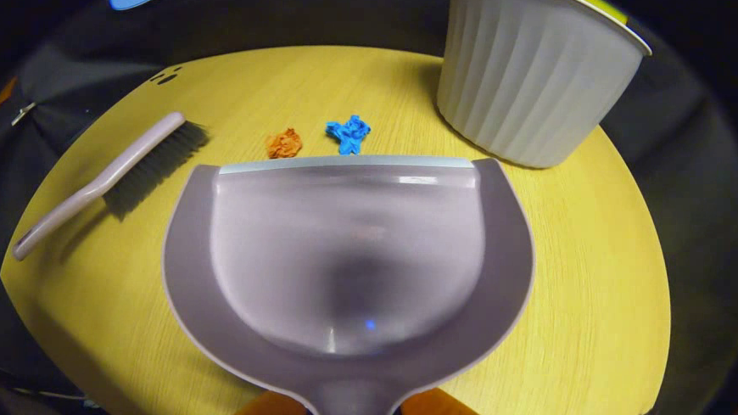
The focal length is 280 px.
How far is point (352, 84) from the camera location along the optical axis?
0.384 meters

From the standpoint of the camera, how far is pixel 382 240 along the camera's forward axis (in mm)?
169

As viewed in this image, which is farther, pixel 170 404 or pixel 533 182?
pixel 533 182

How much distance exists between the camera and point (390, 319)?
0.480ft

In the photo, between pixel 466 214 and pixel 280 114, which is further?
pixel 280 114

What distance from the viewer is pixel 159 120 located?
34.9 centimetres

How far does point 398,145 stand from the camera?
28.9 cm

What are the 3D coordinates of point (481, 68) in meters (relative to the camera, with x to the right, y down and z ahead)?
(0.108, -0.158, 0.215)

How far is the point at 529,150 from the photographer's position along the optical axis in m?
0.256

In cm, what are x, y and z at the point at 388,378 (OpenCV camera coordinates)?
(1.1, 9.1, 10.5)

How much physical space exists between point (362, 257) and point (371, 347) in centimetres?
6.2

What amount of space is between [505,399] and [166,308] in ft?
0.925

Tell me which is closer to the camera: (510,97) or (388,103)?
(510,97)

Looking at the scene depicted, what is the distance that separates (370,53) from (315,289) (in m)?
0.550

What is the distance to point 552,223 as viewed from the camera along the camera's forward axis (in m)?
0.237

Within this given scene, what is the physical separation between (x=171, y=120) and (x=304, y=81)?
0.230m

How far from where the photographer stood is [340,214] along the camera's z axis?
17.4cm

